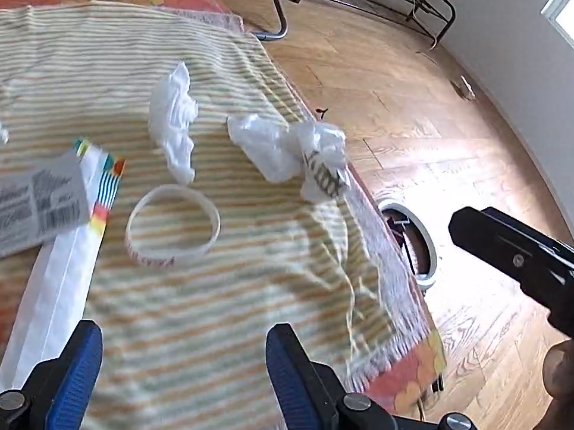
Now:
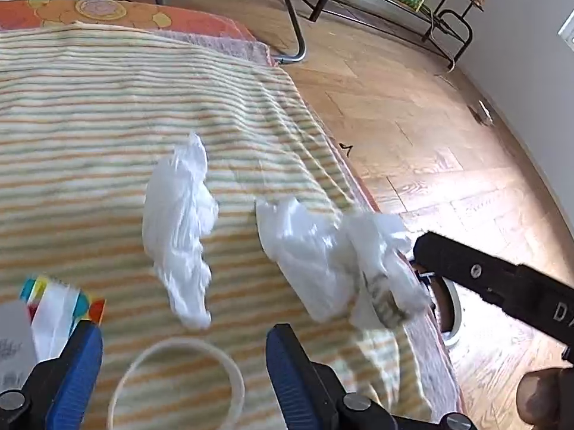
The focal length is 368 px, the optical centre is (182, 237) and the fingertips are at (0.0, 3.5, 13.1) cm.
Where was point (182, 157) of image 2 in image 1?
[173, 74]
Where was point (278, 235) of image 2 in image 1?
[240, 127]
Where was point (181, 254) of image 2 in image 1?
[174, 128]
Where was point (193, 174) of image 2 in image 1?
[180, 84]
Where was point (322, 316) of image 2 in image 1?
[274, 180]
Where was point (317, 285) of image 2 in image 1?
[268, 156]
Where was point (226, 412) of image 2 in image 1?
[208, 239]
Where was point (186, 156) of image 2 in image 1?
[176, 74]
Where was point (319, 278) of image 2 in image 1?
[269, 151]
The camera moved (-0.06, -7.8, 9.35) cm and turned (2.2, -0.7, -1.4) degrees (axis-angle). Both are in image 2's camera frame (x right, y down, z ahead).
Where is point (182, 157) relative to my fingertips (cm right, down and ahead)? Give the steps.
Same point in image 1: (173, 74)
Lens distortion: too large to triangulate
Depth ≈ 18.0 cm
Right of the camera = (x − centre x) × depth / focal length = (182 − 182) × 18.0 / 368 = 0.0 cm
Down from the camera = (y − centre y) × depth / focal length = (157 − 237) × 18.0 / 368 = -3.9 cm
Offset = (right, down, depth) − fingertips = (0.0, -3.9, 18.0) − (0.0, 3.5, 13.1) = (0.0, -7.4, 4.9) cm
Between the fingers? no
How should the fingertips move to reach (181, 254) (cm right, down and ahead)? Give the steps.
Same point in image 1: (174, 128)
Lens distortion: small
With the camera's turn undone = (174, 128) rotated by (-2.2, 0.7, 1.4) degrees = (181, 143)
Parallax in y = 143 − 254 = -111 px
Pixels from centre = 143 − 237 = -94 px
Depth = (focal length × move down − pixels from centre × move ahead) / parallax = (368 × (-7.8) − (-94) × 9.35) / (-111) = (-2870.4 − (-878.9)) / (-111) = -1991.5 / (-111) = 17.9 cm
Right of the camera = (x − centre x) × depth / focal length = (181 − 182) × 17.9 / 368 = 0.0 cm
Down from the camera = (y − centre y) × depth / focal length = (254 − 237) × 17.9 / 368 = 0.8 cm
Offset = (right, down, depth) − fingertips = (0.0, 0.8, 17.9) − (0.0, 3.5, 13.1) = (0.0, -2.7, 4.8) cm
Between the fingers? no
